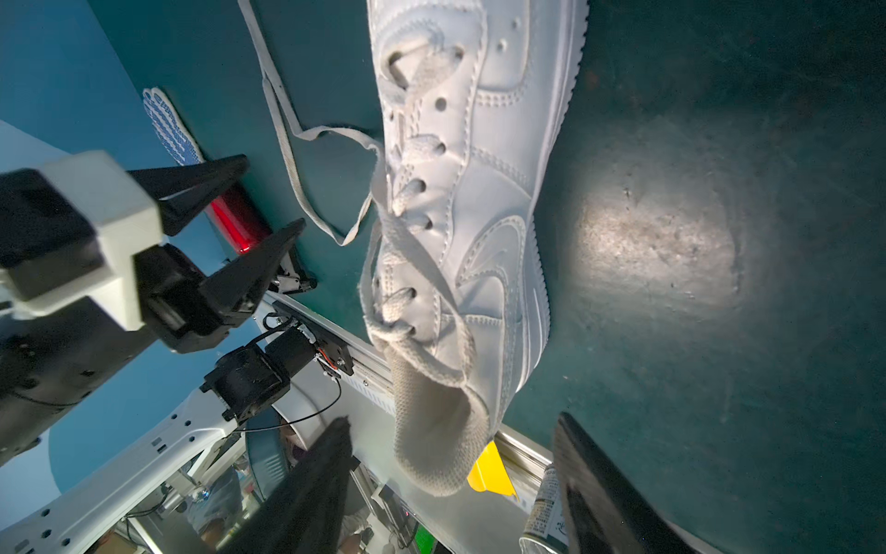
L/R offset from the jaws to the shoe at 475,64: Right: 1.0 cm
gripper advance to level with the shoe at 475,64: 4.7 cm
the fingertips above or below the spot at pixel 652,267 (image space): Below
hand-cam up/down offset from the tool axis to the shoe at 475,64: Up: 9.3 cm
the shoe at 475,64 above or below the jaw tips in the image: Above
